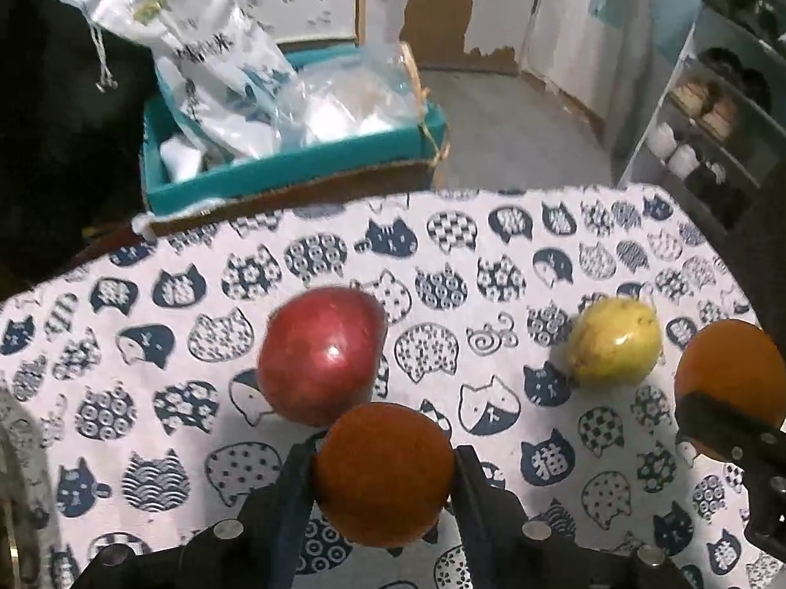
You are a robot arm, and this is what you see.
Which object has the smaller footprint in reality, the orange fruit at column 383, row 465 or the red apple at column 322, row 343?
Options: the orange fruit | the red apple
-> the orange fruit
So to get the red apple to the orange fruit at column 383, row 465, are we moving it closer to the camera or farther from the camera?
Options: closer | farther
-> closer
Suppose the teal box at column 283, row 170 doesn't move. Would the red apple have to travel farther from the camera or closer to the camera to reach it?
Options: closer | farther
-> farther
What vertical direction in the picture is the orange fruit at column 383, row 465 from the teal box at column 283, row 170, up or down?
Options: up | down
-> down
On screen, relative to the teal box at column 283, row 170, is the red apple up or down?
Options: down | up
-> down
